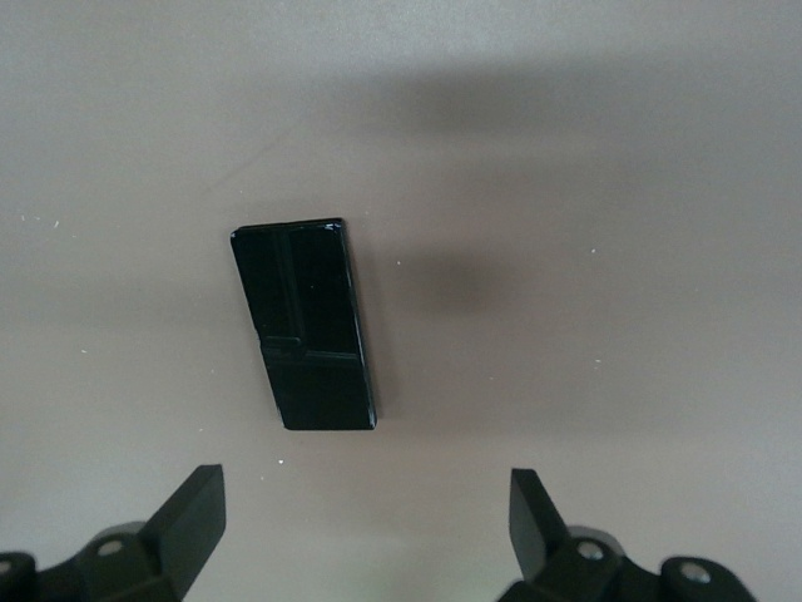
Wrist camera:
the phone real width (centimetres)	7.1
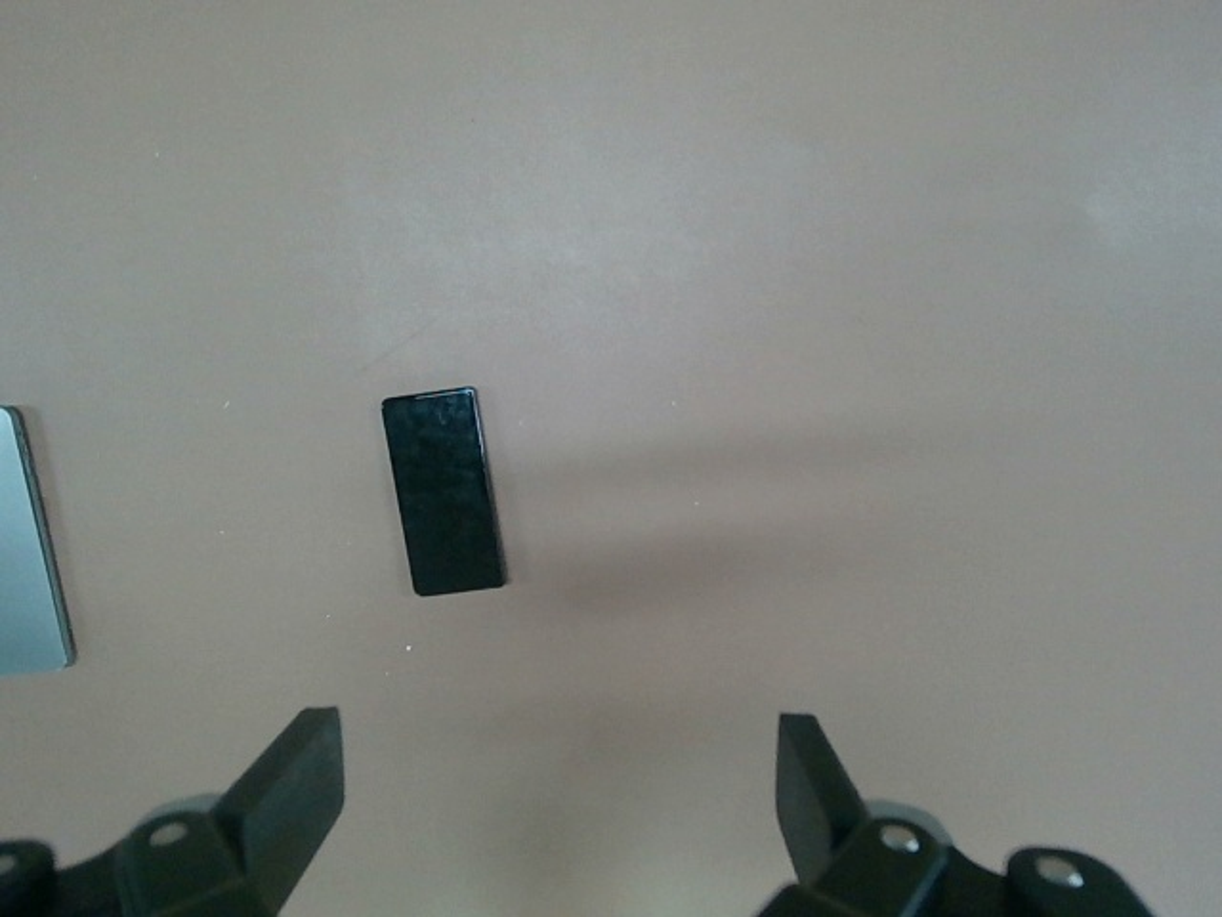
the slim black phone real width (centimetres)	7.2
